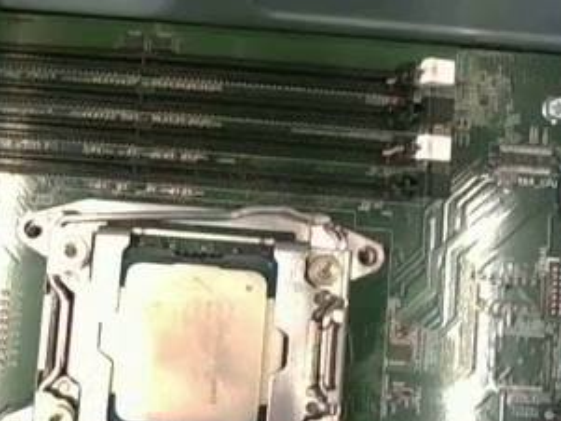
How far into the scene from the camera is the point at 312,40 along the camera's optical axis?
21.4 centimetres

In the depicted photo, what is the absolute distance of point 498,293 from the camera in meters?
0.216

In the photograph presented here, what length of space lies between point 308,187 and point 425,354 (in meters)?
0.057

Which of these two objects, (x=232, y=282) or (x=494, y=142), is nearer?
(x=232, y=282)

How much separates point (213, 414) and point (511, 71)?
0.129 m

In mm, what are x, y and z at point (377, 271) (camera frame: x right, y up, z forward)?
(27, -17, 212)

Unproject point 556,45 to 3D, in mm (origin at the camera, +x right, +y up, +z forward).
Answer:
(78, 47, 219)

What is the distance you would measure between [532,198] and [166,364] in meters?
0.113

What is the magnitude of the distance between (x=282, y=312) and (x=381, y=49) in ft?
0.262

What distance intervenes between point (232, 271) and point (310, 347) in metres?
0.029

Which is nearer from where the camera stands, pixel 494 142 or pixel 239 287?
pixel 239 287

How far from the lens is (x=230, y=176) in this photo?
20.7 cm

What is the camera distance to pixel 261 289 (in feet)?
0.655

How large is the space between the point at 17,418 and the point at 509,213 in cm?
14.9

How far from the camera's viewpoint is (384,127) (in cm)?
21.2

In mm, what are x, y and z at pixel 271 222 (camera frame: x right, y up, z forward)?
(-3, -3, 208)

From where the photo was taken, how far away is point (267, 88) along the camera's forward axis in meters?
0.211

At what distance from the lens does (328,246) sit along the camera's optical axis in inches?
8.18

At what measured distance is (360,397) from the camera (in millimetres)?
209

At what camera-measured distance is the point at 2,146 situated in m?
0.201
